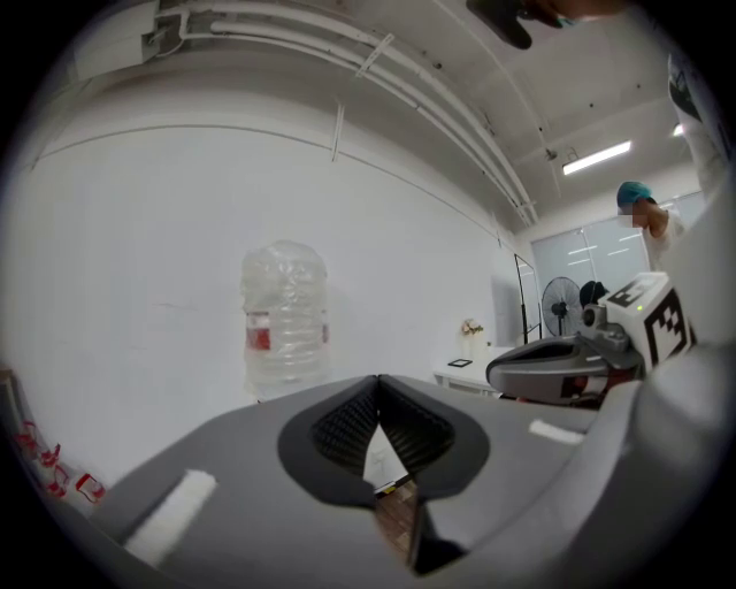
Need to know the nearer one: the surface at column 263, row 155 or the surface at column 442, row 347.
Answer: the surface at column 263, row 155
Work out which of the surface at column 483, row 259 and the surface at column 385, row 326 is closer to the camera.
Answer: the surface at column 385, row 326
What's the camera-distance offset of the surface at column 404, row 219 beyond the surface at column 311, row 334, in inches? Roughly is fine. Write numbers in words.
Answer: twenty-five inches
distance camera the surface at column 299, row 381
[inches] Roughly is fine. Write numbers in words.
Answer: sixteen inches
